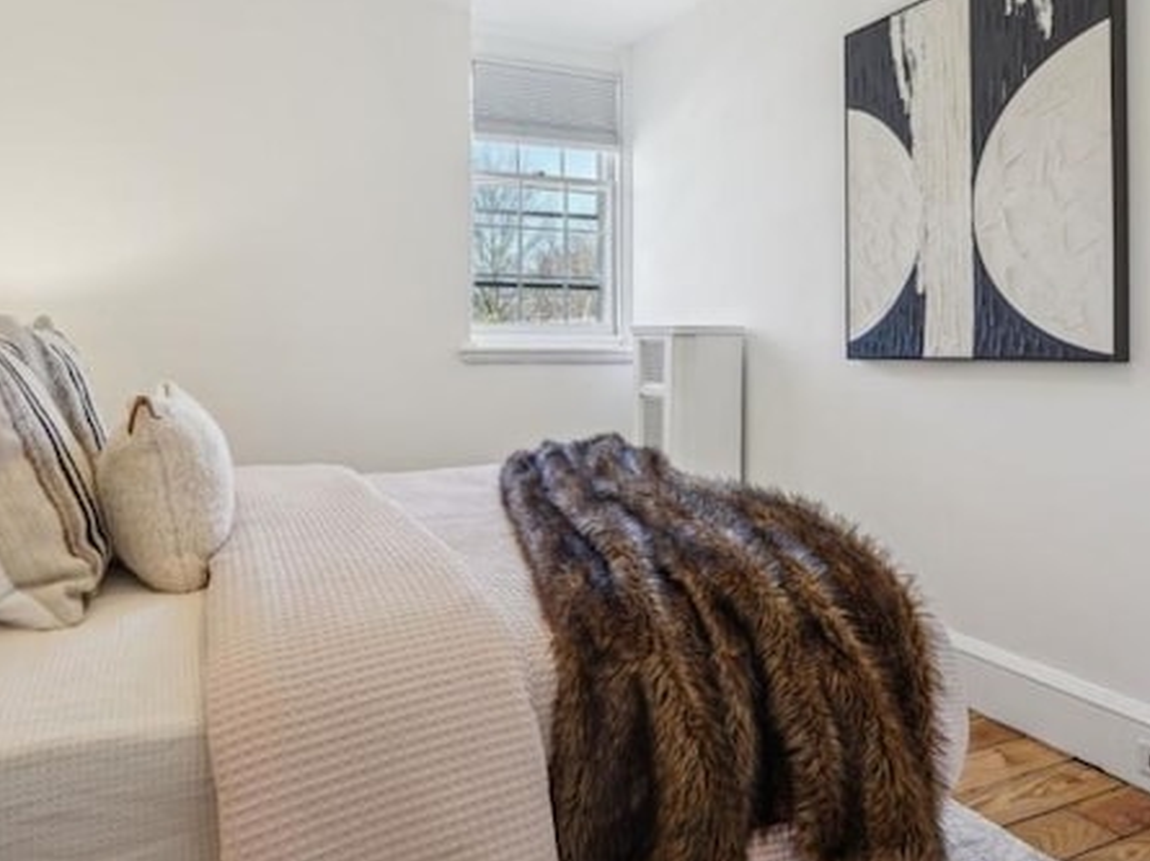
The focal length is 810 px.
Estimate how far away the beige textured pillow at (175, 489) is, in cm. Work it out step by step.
Opposite edges: (156, 386), (197, 590)
Real size ≈ 32.5 cm
Apparent size = √((197 - 156)² + (590 - 386)²) = 208 px
Distance = focal length · real size / apparent size = 810 · 32.5 / 208 = 126.6 cm
